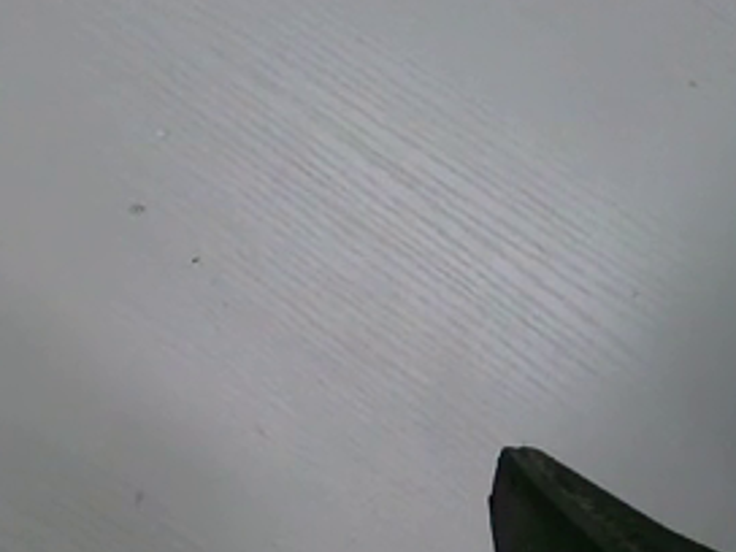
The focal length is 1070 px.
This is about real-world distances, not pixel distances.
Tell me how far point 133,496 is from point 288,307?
0.088 m

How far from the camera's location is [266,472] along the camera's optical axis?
0.380 metres

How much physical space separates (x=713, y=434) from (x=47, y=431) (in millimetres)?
247

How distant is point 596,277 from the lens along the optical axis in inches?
16.29

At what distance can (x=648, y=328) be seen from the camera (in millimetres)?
415

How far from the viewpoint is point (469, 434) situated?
39.6 cm

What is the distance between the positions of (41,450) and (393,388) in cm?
13.0

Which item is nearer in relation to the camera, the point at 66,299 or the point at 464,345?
the point at 66,299

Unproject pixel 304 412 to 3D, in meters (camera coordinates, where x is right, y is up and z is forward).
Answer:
(-0.024, -0.050, 0.386)

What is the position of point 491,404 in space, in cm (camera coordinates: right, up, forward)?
(4.5, -4.8, 39.9)

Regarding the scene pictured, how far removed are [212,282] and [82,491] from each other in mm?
88

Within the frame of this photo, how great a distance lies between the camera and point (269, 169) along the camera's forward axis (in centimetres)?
39.5

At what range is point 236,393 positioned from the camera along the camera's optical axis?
382mm

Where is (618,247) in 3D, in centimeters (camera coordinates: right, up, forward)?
(9.3, 1.0, 41.7)

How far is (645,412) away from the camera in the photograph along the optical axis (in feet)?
1.346

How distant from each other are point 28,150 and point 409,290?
14.9cm

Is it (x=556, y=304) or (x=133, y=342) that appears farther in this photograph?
(x=556, y=304)

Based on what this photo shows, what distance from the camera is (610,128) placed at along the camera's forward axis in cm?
42.2

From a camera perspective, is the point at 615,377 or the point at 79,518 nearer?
the point at 79,518

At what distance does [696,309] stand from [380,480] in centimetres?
13.7

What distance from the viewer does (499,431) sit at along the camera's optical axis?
0.399 meters
